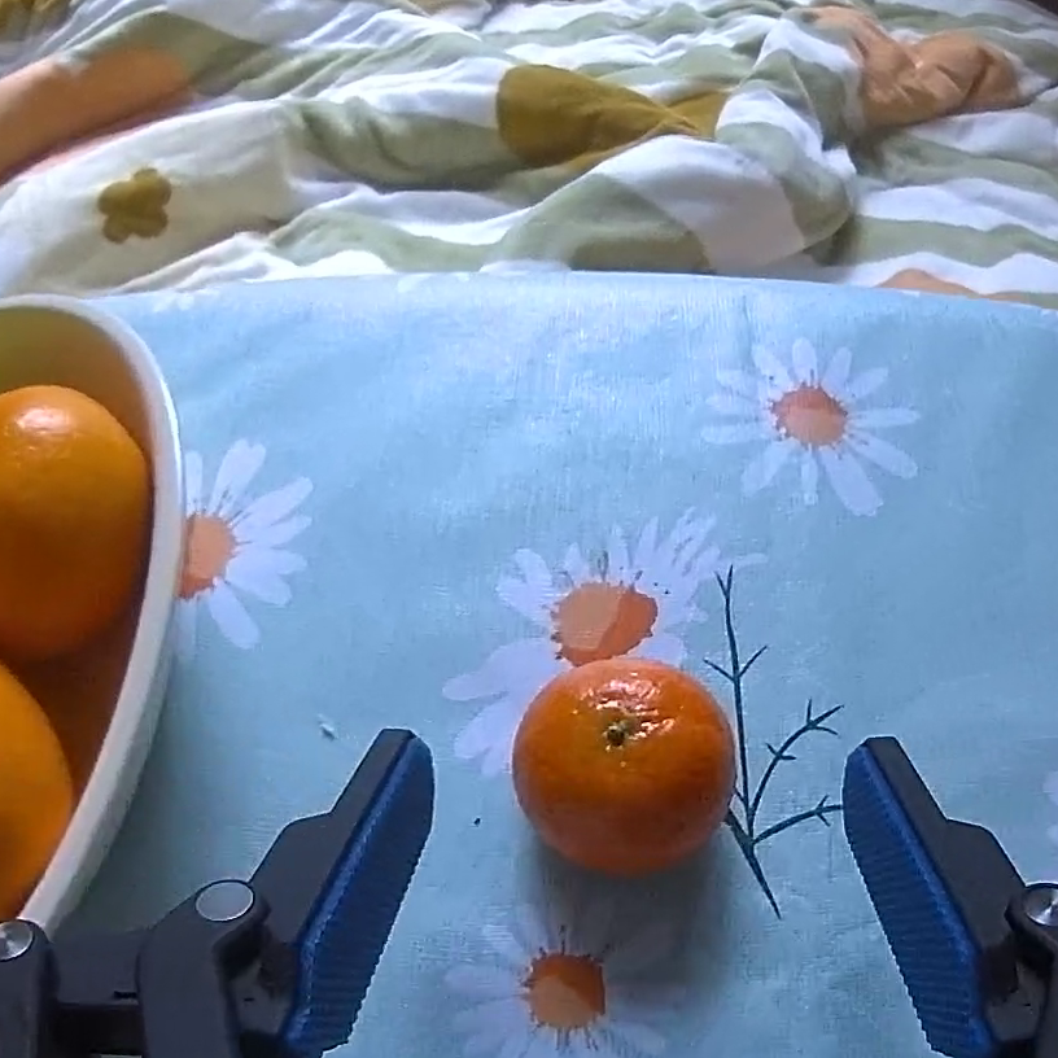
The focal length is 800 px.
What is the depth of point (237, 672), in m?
0.15
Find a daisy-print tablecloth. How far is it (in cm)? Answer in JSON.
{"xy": [908, 554], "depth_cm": 17.4}
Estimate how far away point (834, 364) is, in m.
0.20
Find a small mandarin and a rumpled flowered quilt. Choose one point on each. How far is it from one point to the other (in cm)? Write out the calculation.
Small mandarin: at (625, 764), depth ≈ 11.8 cm
Rumpled flowered quilt: at (597, 87), depth ≈ 53.4 cm
Offset in the image plane ≈ 37.7 cm
Depth offset = 53.4 - 11.8 = 41.6 cm
Total distance = √(offset in the image plane² + depth offset²) = √(37.7² + 41.6²) = 56.1 cm
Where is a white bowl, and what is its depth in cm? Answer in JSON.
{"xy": [162, 528], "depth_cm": 12.9}
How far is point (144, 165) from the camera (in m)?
0.49
